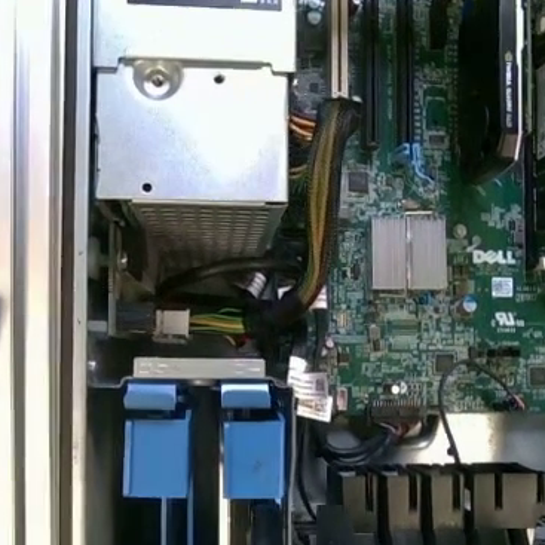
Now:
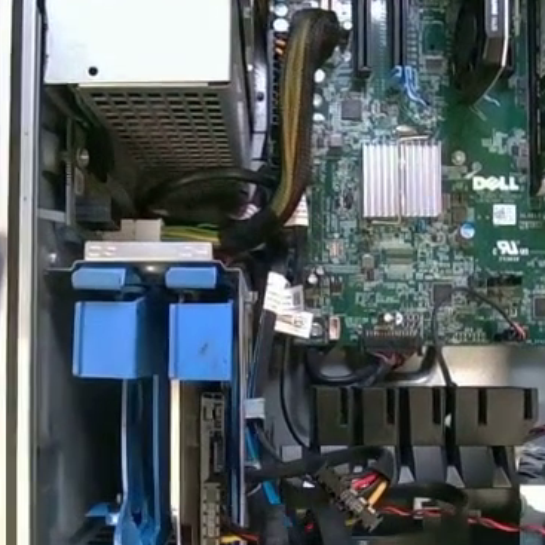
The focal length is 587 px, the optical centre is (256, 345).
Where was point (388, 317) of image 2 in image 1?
[395, 388]
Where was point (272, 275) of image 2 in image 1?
[294, 359]
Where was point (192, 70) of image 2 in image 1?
[250, 190]
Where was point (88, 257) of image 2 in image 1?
[137, 374]
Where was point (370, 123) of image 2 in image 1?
[376, 196]
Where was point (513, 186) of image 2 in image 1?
[510, 260]
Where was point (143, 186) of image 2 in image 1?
[164, 269]
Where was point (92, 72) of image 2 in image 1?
[146, 188]
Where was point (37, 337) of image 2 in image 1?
[89, 462]
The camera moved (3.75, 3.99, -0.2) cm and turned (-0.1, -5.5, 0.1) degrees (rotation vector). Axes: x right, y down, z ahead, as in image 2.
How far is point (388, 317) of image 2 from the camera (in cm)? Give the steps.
In image 1: (395, 388)
Lens distortion: small
With the camera's turn undone = (395, 388) rotated by (0.1, 5.5, -0.1) degrees = (456, 388)
Shift in y = 388 − 317 = 71 px
Pixels from centre = 388 − 345 = 43 px
Depth = (focal length × move down − pixels from centre × move ahead) ÷ shift = (587 × 3.99 − 43 × (-0.2)) ÷ 71 = (2342.13 − (-8.6)) ÷ 71 = 2350.73 ÷ 71 = 33.1 cm
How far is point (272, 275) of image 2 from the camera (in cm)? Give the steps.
In image 1: (294, 359)
Lens distortion: small
With the camera's turn undone = (294, 359) rotated by (0.1, 5.5, -0.1) degrees = (351, 358)
Shift in y = 358 − 275 = 83 px
Pixels from centre = 358 − 345 = 13 px
Depth = (focal length × move down − pixels from centre × move ahead) ÷ shift = (587 × 3.99 − 13 × (-0.2)) ÷ 83 = (2342.13 − (-2.6)) ÷ 83 = 2344.73 ÷ 83 = 28.2 cm
